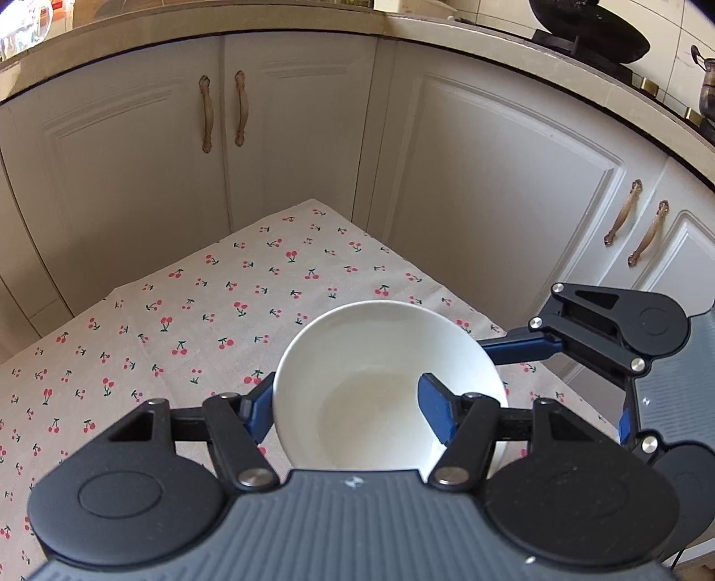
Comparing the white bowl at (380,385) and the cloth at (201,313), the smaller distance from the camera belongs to the white bowl.
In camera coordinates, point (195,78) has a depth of 395 millimetres.
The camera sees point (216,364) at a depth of 257 millimetres.
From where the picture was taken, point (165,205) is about 502 millimetres away.
